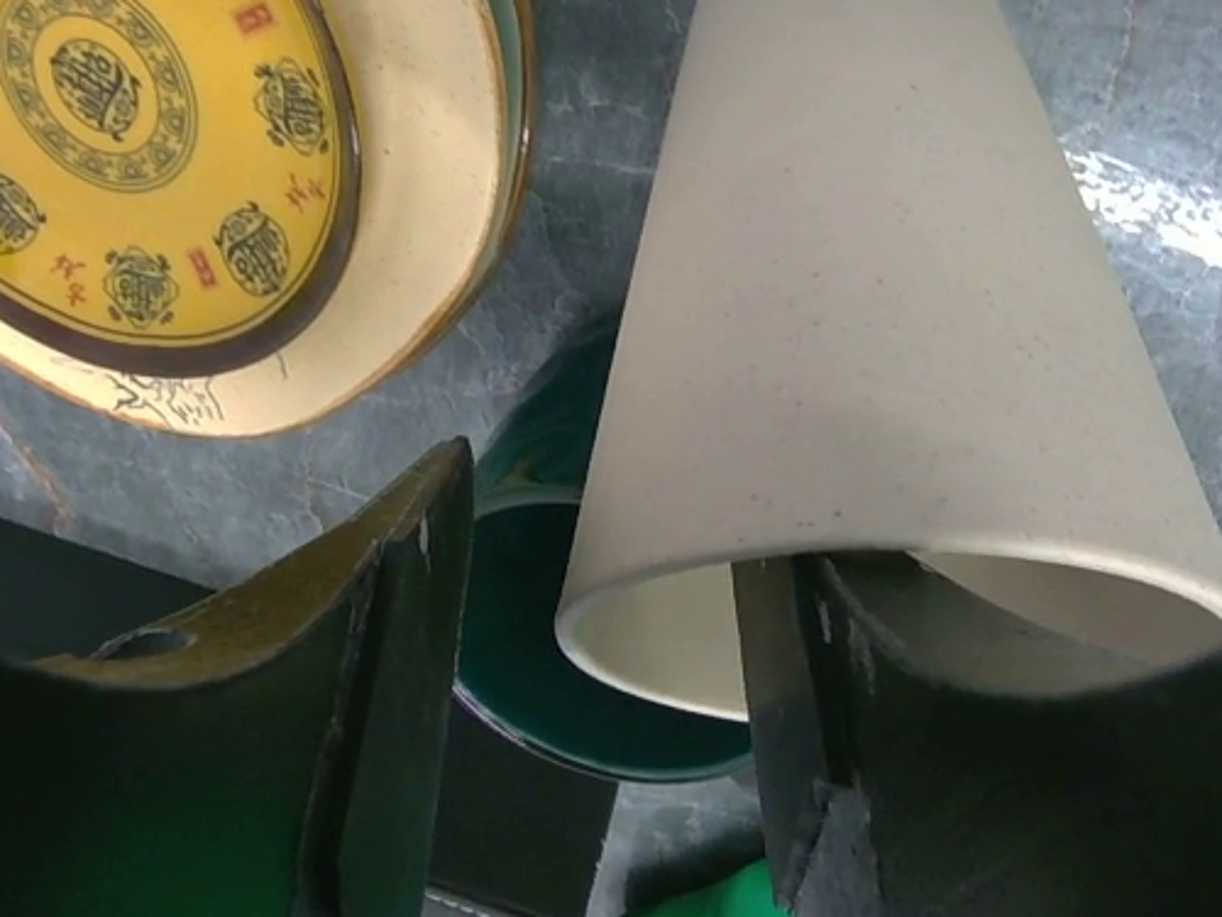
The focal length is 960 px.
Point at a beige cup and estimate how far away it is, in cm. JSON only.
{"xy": [881, 353], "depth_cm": 10.7}
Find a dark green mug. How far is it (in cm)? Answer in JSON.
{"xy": [516, 678], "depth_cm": 23.3}
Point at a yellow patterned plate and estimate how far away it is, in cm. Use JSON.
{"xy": [84, 91], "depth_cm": 23.5}
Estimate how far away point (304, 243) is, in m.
0.236
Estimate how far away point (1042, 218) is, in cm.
12.5
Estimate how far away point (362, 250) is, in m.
0.227
